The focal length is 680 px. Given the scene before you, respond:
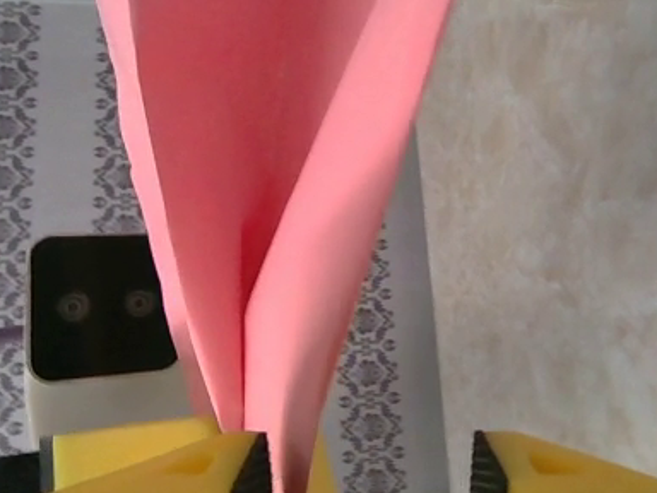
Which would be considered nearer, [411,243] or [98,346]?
[98,346]

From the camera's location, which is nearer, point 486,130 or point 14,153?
point 486,130

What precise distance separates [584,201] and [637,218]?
0.057 meters

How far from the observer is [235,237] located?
12.6 cm

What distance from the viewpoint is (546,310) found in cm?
47.9

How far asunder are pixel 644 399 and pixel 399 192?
0.488m

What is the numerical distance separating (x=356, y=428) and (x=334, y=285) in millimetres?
701

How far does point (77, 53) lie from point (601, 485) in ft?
2.761

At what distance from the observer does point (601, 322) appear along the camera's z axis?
0.406 meters

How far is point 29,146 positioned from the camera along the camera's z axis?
2.548ft

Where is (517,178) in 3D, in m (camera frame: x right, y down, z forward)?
(0.148, -0.053, 0.517)

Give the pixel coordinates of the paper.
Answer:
[274, 48]

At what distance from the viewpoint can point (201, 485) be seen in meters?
0.077

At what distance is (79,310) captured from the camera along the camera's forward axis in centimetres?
19.5

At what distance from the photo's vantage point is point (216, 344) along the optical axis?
124 millimetres

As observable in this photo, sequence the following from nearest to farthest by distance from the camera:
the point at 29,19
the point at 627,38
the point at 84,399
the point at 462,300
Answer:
the point at 84,399, the point at 627,38, the point at 462,300, the point at 29,19

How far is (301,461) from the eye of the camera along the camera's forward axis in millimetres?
108

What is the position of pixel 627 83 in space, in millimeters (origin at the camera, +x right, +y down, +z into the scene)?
(168, -92, 365)
